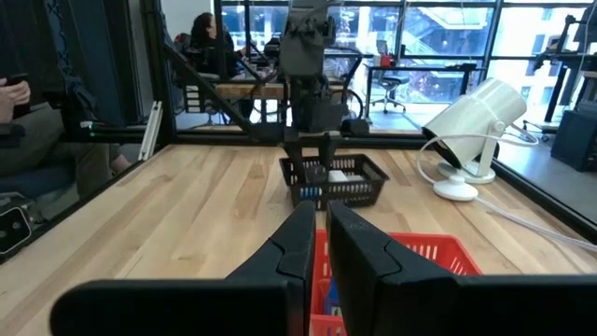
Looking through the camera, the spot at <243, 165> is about 636 mm away.
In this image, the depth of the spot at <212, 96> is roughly 722 mm.
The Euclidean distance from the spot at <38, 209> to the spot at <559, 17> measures 5268 mm.
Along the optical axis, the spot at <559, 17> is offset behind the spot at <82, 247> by 3250 mm.
